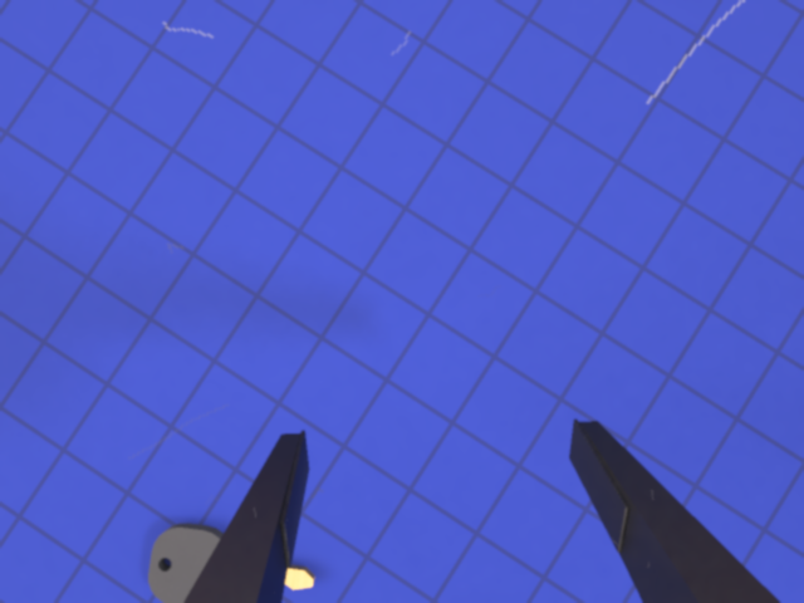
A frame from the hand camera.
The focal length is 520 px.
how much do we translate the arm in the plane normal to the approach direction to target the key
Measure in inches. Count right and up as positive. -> [-2.7, -2.3]
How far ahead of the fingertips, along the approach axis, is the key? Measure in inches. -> 1.0
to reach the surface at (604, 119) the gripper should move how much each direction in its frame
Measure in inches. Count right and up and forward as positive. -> [+2.3, +2.4, +3.1]
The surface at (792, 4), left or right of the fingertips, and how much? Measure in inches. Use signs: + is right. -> +4.6
